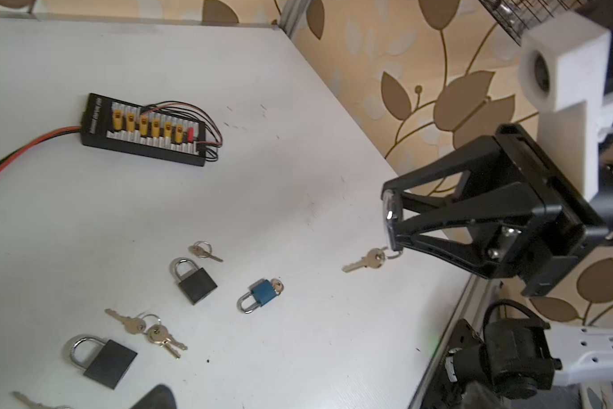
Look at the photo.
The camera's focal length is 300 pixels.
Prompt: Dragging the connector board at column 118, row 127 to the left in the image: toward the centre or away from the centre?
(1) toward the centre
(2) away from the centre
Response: (2) away from the centre

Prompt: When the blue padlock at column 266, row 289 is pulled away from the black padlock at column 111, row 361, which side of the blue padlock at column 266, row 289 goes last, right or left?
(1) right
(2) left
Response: (2) left

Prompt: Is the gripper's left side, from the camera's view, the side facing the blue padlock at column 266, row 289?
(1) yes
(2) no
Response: (1) yes

